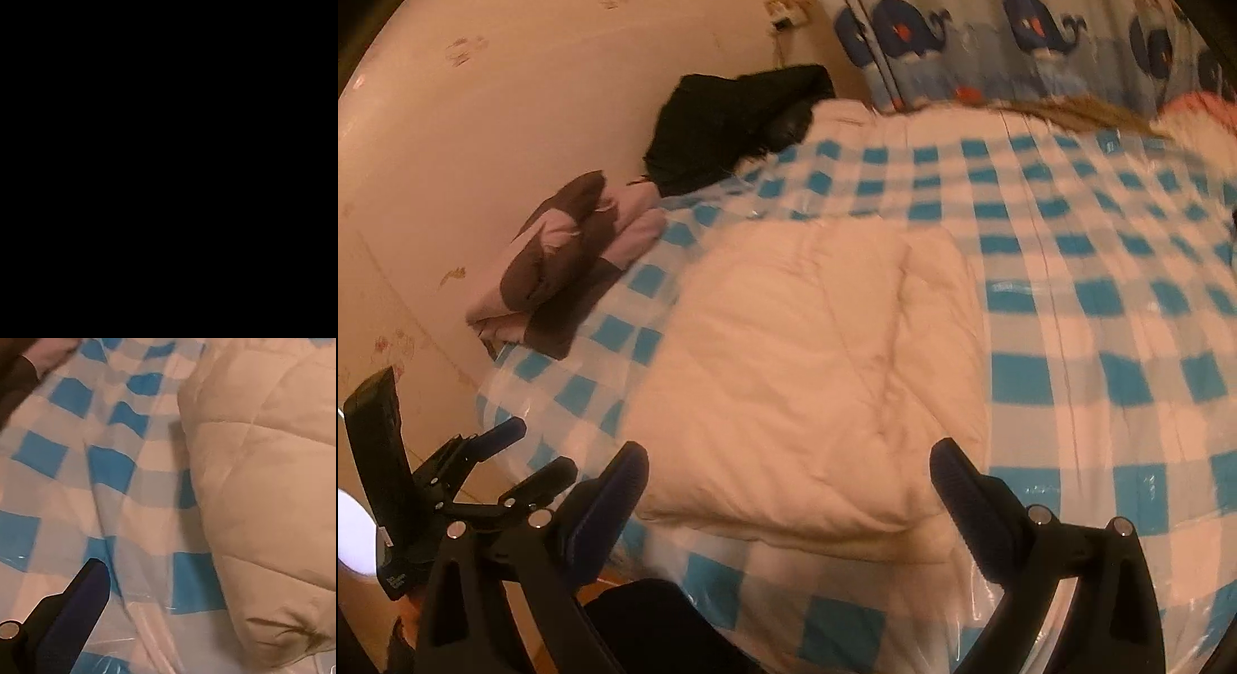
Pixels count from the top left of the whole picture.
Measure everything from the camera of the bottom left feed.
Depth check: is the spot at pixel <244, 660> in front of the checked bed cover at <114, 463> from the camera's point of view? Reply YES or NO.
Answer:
YES
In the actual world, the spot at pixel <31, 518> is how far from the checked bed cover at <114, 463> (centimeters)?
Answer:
Estimated: 10.7 cm.
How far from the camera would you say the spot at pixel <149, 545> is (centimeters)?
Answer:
I'd say 29.5 cm.
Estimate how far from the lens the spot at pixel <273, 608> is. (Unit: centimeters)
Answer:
It's roughly 16.4 cm from the lens.
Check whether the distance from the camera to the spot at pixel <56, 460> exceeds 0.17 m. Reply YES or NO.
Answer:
YES
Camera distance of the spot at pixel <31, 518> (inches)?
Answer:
Maybe 12.2 in.
